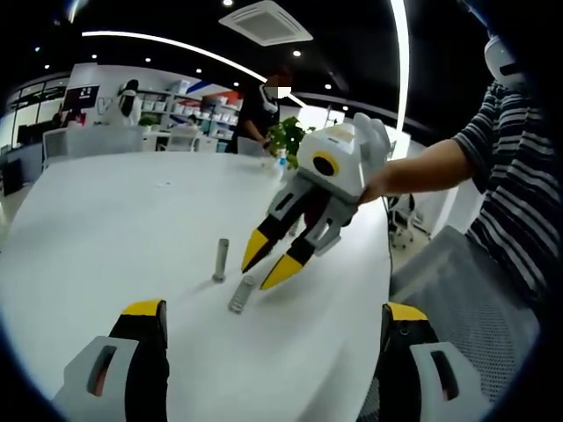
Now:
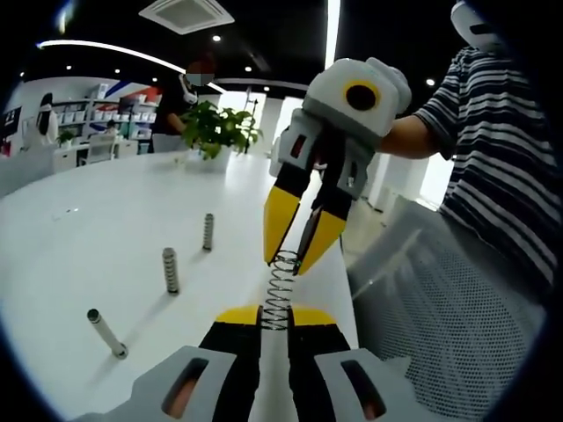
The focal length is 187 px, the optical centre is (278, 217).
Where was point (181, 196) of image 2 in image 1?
[269, 195]
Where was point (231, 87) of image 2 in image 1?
[311, 102]
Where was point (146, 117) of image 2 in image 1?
[226, 118]
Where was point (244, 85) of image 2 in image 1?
[324, 102]
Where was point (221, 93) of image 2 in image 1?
[301, 106]
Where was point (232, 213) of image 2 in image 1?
hidden
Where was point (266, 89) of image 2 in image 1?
[345, 108]
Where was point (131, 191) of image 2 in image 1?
[225, 182]
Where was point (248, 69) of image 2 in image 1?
[328, 86]
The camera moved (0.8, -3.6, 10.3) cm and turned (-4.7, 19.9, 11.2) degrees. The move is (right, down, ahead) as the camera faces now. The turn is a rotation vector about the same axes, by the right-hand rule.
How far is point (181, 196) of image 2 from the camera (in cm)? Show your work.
Same point in image 1: (269, 195)
Lens distortion: too large to triangulate
Depth: about 44.3 cm
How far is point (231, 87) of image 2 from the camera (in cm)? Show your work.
Same point in image 1: (311, 102)
Lens distortion: too large to triangulate
Depth: about 438.5 cm
